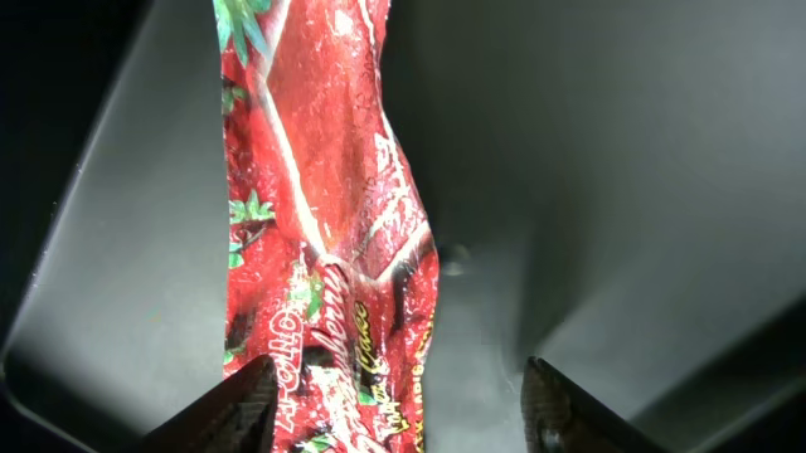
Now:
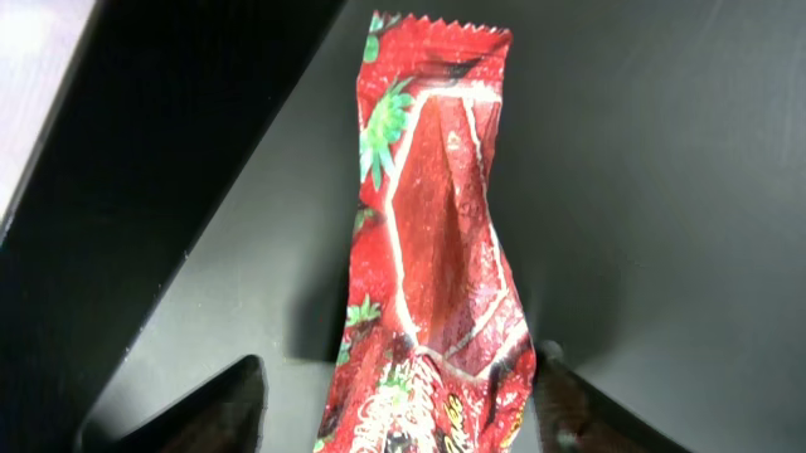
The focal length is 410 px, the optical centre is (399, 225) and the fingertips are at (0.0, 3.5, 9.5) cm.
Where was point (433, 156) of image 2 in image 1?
[321, 40]
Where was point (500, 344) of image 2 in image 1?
[400, 244]
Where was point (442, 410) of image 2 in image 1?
[351, 319]
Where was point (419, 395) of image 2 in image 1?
[331, 307]
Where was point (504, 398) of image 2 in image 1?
[411, 304]
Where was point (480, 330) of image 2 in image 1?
[378, 229]
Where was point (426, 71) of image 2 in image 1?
out of view
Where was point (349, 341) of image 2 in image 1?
[239, 241]
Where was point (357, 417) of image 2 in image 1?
[269, 330]
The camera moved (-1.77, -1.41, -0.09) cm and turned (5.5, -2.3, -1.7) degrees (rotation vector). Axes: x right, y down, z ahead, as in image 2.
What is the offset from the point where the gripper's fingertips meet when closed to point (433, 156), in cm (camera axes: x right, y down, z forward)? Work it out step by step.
In image 1: (321, 40)
Lens distortion: small
Corrected for the turn = (321, 40) rotated by (-5.5, 2.3, 1.7) degrees = (345, 85)
Shift in x = 345 - 433 = -88 px
Pixels from centre = 345 - 399 = -54 px
Depth = (focal length × move right - pixels from centre × move ahead) / shift = (410 × (-1.77) - (-54) × (-0.09)) / (-88) = (-725.7 - 4.86) / (-88) = -730.56 / (-88) = 8.3 cm
Right of the camera = (x - centre x) × depth / focal length = (433 - 399) × 8.3 / 410 = 0.7 cm
Down from the camera = (y - centre y) × depth / focal length = (156 - 225) × 8.3 / 410 = -1.4 cm
Offset = (right, down, depth) - fingertips = (0.7, -1.4, 8.3) - (0.0, 3.5, 9.5) = (0.7, -4.9, -1.2) cm
Between the fingers? no
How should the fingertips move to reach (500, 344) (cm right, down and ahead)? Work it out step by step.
In image 1: (400, 244)
Lens distortion: small
Corrected for the turn = (400, 244) rotated by (-5.5, 2.3, 1.7) degrees = (415, 284)
Shift in x = 415 - 500 = -85 px
Pixels from centre = 415 - 399 = 16 px
Depth = (focal length × move right - pixels from centre × move ahead) / shift = (410 × (-1.77) - 16 × (-0.09)) / (-85) = (-725.7 - (-1.44)) / (-85) = -724.26 / (-85) = 8.5 cm
Right of the camera = (x - centre x) × depth / focal length = (500 - 399) × 8.5 / 410 = 2.1 cm
Down from the camera = (y - centre y) × depth / focal length = (344 - 225) × 8.5 / 410 = 2.5 cm
Offset = (right, down, depth) - fingertips = (2.1, 2.5, 8.5) - (0.0, 3.5, 9.5) = (2.1, -1.0, -1.0) cm
Between the fingers? maybe
